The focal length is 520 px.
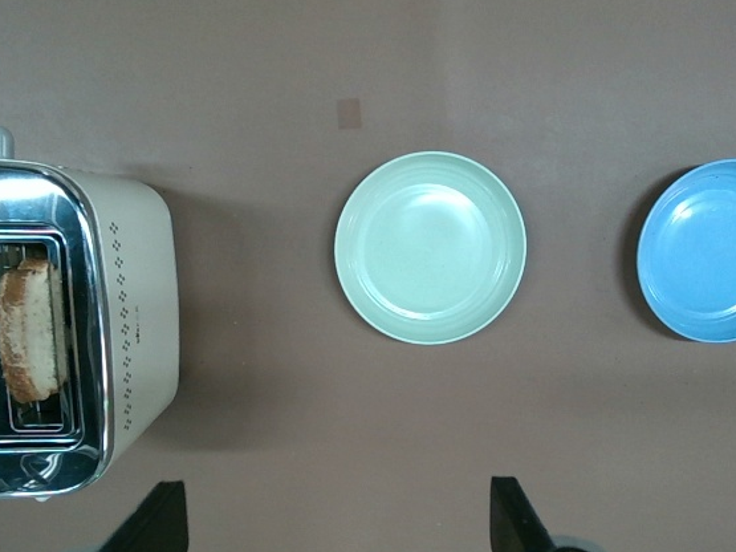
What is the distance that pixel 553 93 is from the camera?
21.36 inches

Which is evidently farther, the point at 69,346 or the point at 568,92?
the point at 568,92

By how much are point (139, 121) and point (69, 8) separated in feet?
0.401

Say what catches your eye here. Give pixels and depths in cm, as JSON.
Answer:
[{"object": "cream toaster", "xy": [133, 305], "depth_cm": 42.1}, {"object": "mint plate", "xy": [432, 247], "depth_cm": 54.8}]

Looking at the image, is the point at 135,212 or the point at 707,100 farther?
the point at 707,100

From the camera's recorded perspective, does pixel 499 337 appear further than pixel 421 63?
Yes

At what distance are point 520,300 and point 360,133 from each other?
9.84 inches

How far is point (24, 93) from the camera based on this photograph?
20.46 inches

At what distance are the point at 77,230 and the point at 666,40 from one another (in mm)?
589

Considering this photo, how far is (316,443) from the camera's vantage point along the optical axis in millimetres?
574

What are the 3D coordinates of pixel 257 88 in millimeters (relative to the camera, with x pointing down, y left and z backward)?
(-190, 112, -529)

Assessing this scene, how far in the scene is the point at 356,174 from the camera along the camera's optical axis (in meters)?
0.543

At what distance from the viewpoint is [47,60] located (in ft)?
1.697

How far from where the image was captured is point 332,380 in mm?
566

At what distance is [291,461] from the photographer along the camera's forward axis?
0.575 metres

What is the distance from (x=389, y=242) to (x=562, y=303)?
20.6cm

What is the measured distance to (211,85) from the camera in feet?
1.729

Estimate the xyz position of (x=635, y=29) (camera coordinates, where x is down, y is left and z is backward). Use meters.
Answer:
(-0.257, -0.280, -0.539)
